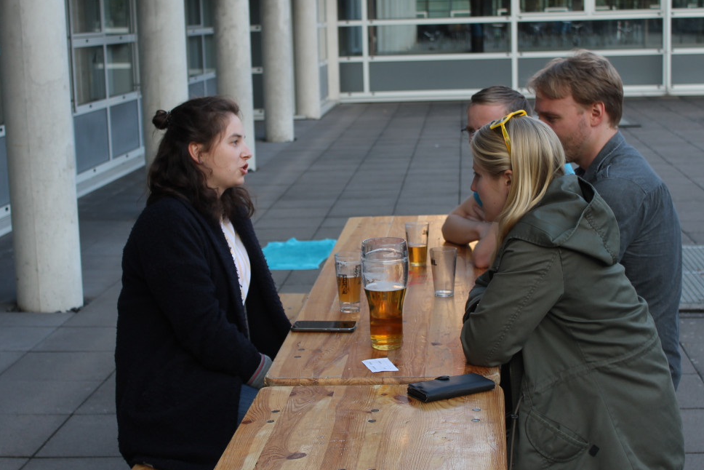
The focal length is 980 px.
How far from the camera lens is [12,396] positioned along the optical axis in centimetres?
445

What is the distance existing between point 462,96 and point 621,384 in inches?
674

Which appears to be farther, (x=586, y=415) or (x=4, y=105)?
(x=4, y=105)

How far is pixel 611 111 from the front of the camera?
2.98 metres

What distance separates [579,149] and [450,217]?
38.3 inches

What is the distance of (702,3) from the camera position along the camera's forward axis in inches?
726

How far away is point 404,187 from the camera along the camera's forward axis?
31.9ft

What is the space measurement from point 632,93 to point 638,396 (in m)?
17.3

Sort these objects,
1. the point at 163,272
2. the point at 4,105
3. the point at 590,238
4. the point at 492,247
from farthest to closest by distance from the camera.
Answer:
1. the point at 4,105
2. the point at 492,247
3. the point at 163,272
4. the point at 590,238

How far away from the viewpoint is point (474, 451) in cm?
197

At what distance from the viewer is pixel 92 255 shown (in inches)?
283

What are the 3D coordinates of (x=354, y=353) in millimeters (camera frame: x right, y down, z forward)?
(7, 316, 2609)

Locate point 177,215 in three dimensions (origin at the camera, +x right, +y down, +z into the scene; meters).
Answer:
(-0.52, -0.06, 2.90)

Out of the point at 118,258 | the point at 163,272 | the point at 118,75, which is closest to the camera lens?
the point at 163,272

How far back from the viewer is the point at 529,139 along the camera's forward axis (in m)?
2.36

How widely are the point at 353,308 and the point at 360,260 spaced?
20cm

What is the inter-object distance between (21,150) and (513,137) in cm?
392

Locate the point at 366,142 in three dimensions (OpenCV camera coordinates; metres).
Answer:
(0.20, -1.28, 13.53)

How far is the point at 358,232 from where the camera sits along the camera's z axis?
14.0 feet

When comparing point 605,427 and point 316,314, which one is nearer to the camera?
point 605,427

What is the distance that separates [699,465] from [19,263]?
155 inches

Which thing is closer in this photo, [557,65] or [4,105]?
[557,65]

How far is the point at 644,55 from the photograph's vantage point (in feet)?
60.9
